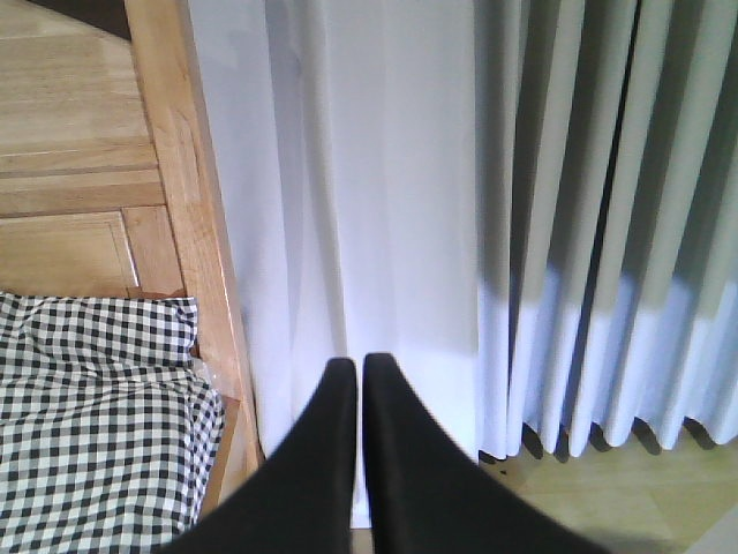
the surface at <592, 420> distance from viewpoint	126 cm
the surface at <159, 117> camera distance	74 cm
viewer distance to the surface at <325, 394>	10 cm
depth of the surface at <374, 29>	82 cm
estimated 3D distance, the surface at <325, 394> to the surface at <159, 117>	72 cm
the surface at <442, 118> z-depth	87 cm
